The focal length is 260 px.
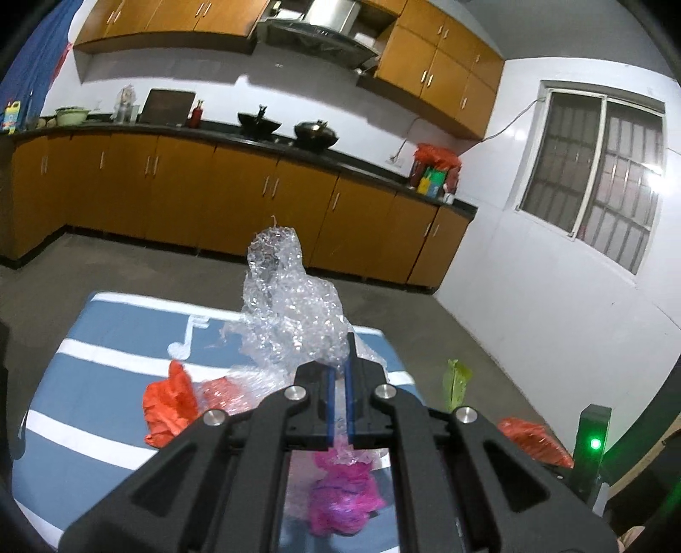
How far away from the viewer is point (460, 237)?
200.0 centimetres

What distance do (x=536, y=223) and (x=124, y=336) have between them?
2044mm

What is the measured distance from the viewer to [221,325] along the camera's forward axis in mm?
386

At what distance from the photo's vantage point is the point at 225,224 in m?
1.455

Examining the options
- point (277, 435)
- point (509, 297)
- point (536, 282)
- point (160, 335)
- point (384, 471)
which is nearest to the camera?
point (277, 435)

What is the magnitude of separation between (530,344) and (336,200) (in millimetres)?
1567

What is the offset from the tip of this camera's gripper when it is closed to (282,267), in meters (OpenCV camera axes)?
(-0.031, -0.040, 0.009)

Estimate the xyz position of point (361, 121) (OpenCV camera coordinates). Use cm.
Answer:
(18.2, -129.0, 187.7)

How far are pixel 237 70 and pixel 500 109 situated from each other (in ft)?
7.224

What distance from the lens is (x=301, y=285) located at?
13.4cm

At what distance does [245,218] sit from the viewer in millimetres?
1477

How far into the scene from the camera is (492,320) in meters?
1.639

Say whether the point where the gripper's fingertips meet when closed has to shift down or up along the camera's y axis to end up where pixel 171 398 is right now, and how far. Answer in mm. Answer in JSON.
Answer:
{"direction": "down", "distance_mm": 78}

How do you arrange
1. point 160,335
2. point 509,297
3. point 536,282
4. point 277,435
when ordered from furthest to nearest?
point 509,297 > point 536,282 > point 160,335 > point 277,435

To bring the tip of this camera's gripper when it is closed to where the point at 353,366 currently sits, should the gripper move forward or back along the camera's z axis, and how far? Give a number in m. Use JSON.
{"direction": "back", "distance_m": 0.036}

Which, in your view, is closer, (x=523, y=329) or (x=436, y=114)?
(x=523, y=329)

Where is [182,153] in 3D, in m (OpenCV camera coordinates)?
(-0.894, -0.708, 1.167)

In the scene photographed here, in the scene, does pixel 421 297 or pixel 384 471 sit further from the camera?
pixel 421 297

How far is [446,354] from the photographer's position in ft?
4.825

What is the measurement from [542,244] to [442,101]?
131.0cm

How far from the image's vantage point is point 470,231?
6.412ft

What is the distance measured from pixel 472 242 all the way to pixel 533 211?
0.604 metres

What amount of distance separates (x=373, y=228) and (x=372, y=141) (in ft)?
2.782

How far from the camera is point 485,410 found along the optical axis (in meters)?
1.081

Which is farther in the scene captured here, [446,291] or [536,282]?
[446,291]

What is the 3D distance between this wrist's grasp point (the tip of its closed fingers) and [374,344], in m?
0.371

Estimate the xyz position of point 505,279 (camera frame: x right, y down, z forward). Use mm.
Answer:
(1173, 11, 1582)
